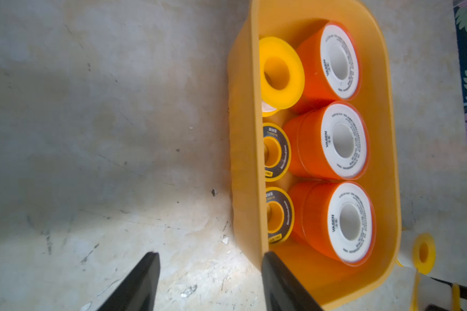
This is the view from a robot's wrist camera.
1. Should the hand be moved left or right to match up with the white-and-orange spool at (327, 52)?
Right
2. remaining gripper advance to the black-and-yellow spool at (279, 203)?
7.6 cm
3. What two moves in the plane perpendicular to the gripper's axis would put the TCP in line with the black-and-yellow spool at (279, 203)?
Right by 6.4 cm / down by 2.8 cm
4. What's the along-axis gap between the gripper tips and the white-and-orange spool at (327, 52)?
12.9 cm
